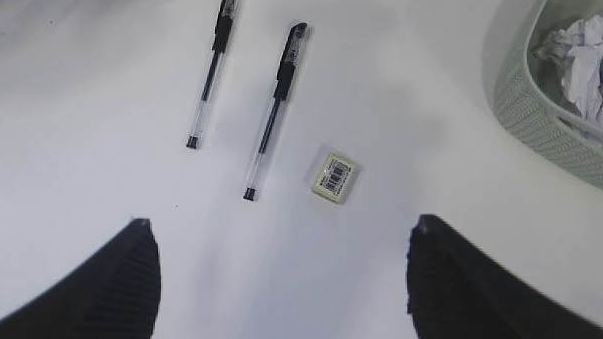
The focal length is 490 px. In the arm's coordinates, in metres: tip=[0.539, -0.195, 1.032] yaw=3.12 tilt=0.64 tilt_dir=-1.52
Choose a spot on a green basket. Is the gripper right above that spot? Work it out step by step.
Green basket: at (533, 109)
Spot straight below the gripper: (291, 232)
Error right in the picture ≈ 0.149 m
Error up in the picture ≈ 0.073 m
Picture right, in the arm's axes = (cos(yaw), sin(yaw)) = (cos(3.12), sin(3.12)) = (-1.000, 0.022)
Picture up, in the arm's axes = (-sin(yaw), cos(yaw)) = (-0.022, -1.000)
Move = error right × picture right + error up × picture up = 0.149 × (-1.000, 0.022) + 0.073 × (-0.022, -1.000) = (-0.151, -0.070) m
Goal = tip + move = (0.539, -0.195) + (-0.151, -0.070) = (0.388, -0.265) m
Length of the move = √((-0.151)² + (-0.070)²) = 0.166 m
Lined up (within 0.02 m)? 0.166 ≥ 0.02, so no
